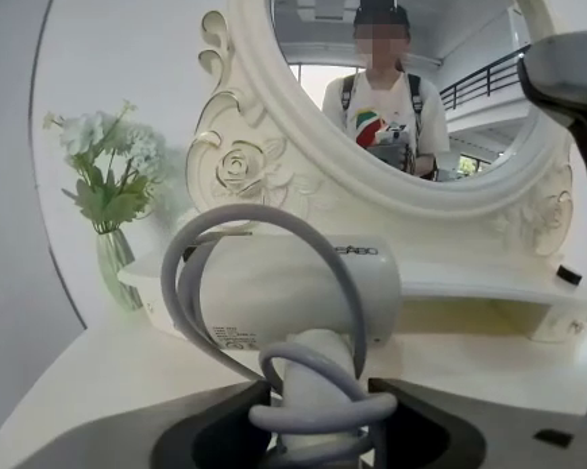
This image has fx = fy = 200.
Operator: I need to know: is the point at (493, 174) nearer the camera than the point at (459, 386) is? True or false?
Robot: false
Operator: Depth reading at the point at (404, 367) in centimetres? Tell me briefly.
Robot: About 17.5 cm from the camera.
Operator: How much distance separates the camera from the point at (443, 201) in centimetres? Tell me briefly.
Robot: About 23.2 cm.
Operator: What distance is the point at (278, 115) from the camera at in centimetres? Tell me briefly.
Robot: Close to 23.9 cm.
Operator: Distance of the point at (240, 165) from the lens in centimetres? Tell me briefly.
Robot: Roughly 25.5 cm.
